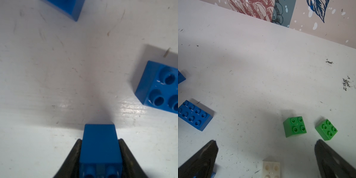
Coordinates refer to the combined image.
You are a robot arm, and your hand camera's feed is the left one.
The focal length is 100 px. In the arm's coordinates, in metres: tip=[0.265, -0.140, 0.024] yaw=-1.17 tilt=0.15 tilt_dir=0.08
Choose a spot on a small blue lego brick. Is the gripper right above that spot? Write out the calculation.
Small blue lego brick: pixel (100, 146)
Spot straight below the gripper: (99, 143)
Gap right in the image ≈ 0.000 m
Gap up in the image ≈ 0.010 m (measured parallel to the ground, though from here the point appears below the landing spot)
Image right, in the arm's axes = (cos(yaw), sin(yaw)) = (cos(-1.17), sin(-1.17)) = (0.390, -0.921)
Image up, in the arm's axes = (-sin(yaw), cos(yaw)) = (0.921, 0.390)
Move = gap right · image right + gap up · image up = 0.000 · (0.390, -0.921) + 0.010 · (0.921, 0.390) = (0.009, 0.004) m
Target = tip + move = (0.265, -0.140) + (0.009, 0.004) = (0.274, -0.136) m
Length of the move = √(0.009² + 0.004²) = 0.010 m
Lined up (within 0.02 m)? 0.010 < 0.02, so yes
